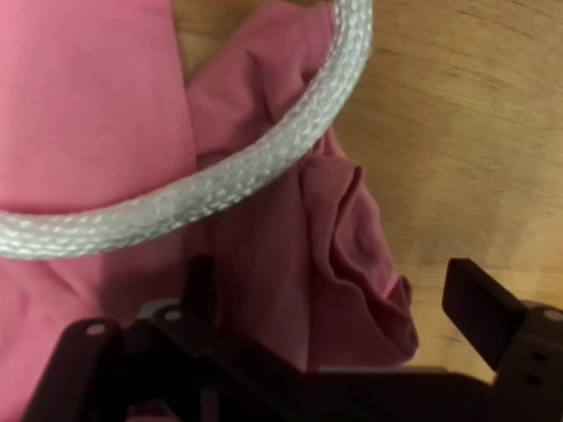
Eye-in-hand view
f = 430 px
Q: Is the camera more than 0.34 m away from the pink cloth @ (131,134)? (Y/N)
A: N
